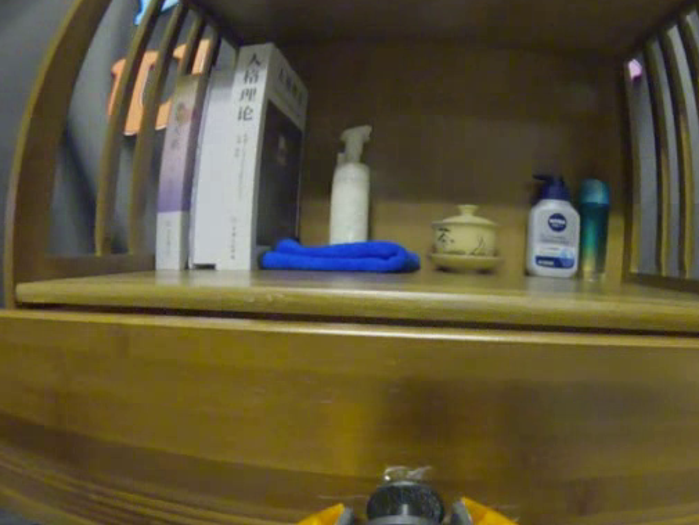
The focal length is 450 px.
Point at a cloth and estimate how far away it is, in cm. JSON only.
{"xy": [352, 258], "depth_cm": 39.0}
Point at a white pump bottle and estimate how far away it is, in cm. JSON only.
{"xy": [352, 171], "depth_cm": 47.3}
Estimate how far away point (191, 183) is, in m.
0.374
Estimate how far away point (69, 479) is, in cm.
16.5
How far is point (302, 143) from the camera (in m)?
0.497
